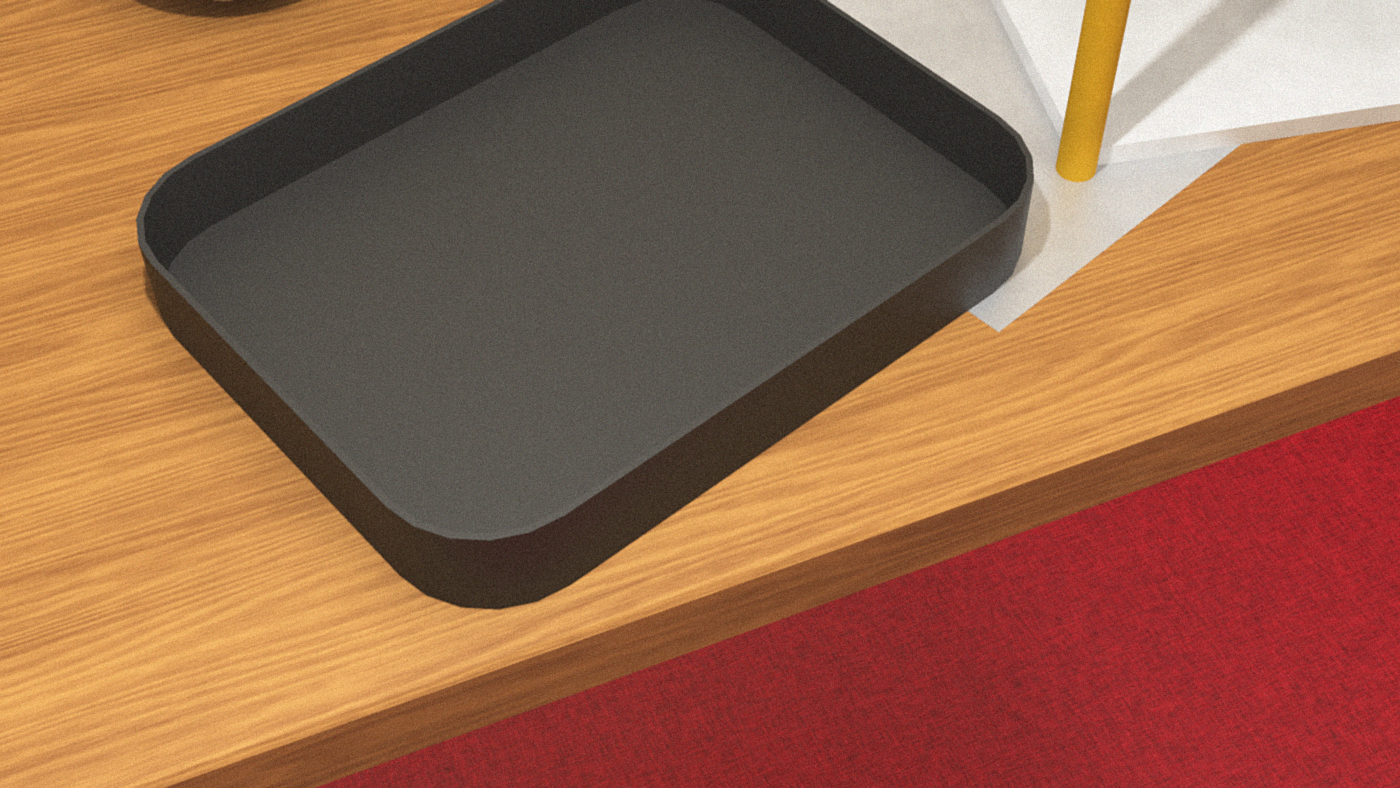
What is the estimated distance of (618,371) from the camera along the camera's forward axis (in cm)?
59.1

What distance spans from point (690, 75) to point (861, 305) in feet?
0.413

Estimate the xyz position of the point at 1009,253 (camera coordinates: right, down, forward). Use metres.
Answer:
(0.099, -0.045, 0.611)

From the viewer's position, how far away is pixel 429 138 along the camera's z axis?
0.662 meters

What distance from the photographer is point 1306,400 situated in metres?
0.603

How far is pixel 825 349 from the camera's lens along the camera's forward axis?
0.563 m

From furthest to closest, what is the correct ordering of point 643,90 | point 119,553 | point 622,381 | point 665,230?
point 643,90, point 665,230, point 622,381, point 119,553

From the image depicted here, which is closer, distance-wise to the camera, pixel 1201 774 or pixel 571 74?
pixel 571 74

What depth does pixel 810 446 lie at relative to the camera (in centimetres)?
57.6

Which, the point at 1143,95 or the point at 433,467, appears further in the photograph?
the point at 1143,95

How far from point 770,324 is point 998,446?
3.24 inches

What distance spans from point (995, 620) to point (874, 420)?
3.606 ft

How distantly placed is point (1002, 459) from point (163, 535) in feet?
0.810

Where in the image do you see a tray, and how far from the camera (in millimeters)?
[578, 266], 621 millimeters

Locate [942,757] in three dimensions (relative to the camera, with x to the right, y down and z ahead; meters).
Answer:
(0.197, 0.295, 1.559)

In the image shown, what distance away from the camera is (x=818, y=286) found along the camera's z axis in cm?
61.5

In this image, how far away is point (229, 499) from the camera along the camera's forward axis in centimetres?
56.3

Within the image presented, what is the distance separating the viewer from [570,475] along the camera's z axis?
1.852 ft
